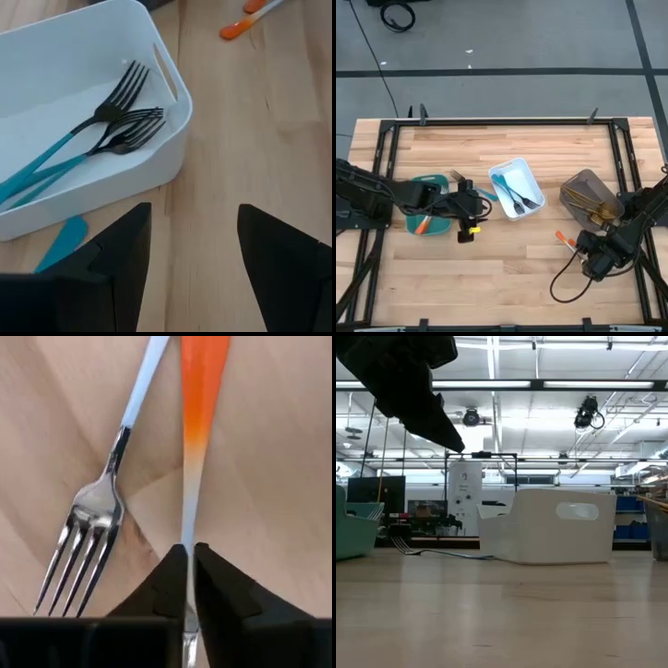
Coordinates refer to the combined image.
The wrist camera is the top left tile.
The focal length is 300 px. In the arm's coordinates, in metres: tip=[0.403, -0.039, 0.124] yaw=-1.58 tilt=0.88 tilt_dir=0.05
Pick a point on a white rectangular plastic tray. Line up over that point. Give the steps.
White rectangular plastic tray: at (14, 83)
Spot straight below the gripper: (199, 281)
Offset right in the image ≈ -0.157 m
Offset up in the image ≈ 0.160 m
Image right, in the arm's axes = (cos(yaw), sin(yaw)) = (cos(-1.58), sin(-1.58)) = (-0.009, -1.000)
Image up, in the arm's axes = (-sin(yaw), cos(yaw)) = (1.000, -0.009)
Move = offset right * image right + offset up * image up = -0.157 * (-0.009, -1.000) + 0.160 * (1.000, -0.009) = (0.161, 0.156) m
Goal = tip + move = (0.403, -0.039) + (0.161, 0.156) = (0.564, 0.117) m
Length of the move = sqrt(0.161^2 + 0.156^2) = 0.224 m
Lined up to begin with (within 0.02 m)? 0.224 >= 0.02, so no
